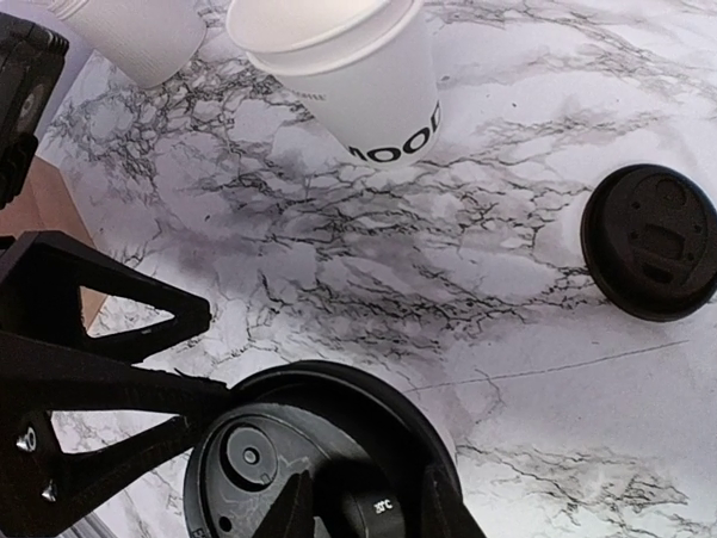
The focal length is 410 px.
Question: To widen the gap between the cup and the black lid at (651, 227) by moving only the cup, should it be shoved right or left in the image?
Options: left | right
Answer: left

Question: From the camera's view, the cup is on which side of the black lid: left or right?
Options: right | left
Answer: left

